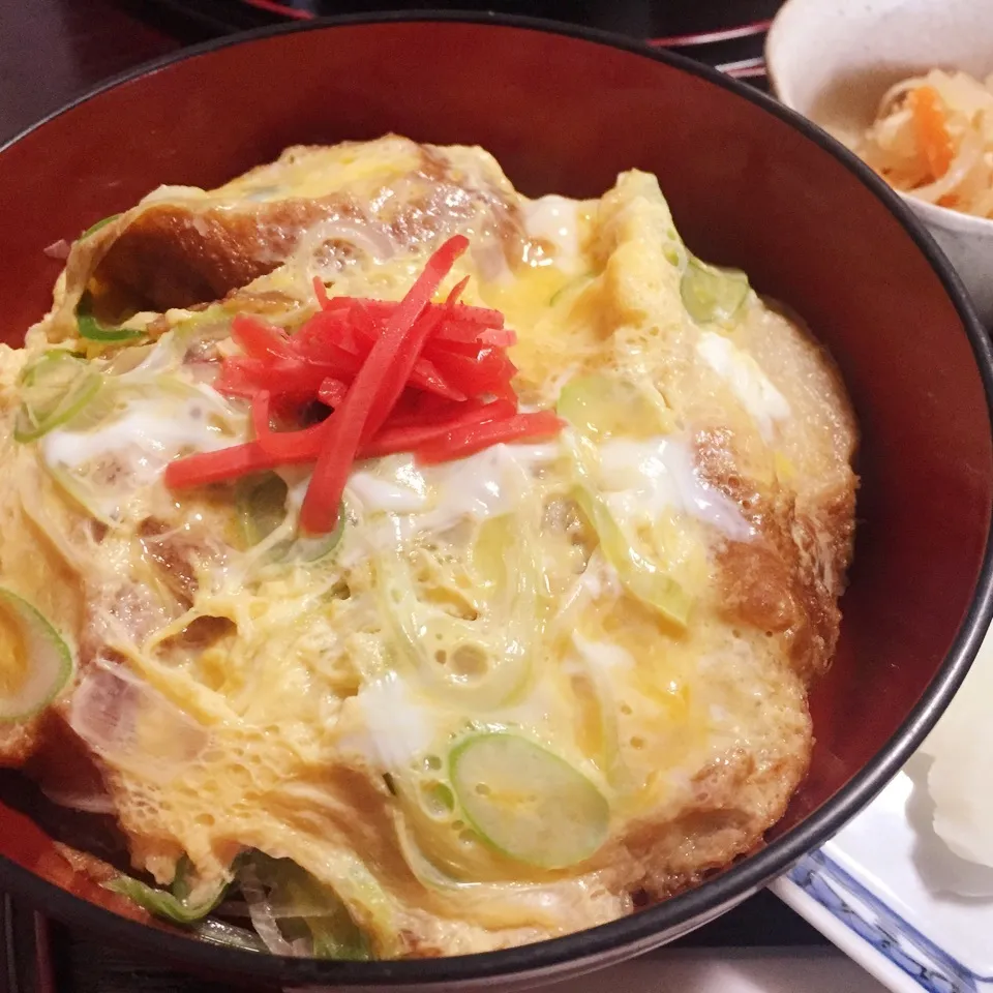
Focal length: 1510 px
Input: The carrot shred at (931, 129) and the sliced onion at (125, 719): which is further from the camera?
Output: The carrot shred is further away.
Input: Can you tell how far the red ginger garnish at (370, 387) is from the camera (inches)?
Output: Somewhere near 8.0 inches.
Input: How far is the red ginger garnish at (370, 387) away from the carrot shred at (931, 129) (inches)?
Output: I'd say 5.9 inches.
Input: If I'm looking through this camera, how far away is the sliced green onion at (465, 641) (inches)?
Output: Depth: 7.8 inches.
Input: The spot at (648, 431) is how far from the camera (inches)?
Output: Looks like 8.5 inches.
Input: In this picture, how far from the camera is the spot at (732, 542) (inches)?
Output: About 8.3 inches from the camera.
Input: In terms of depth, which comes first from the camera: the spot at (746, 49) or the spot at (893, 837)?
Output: The spot at (893, 837), by the look of it.
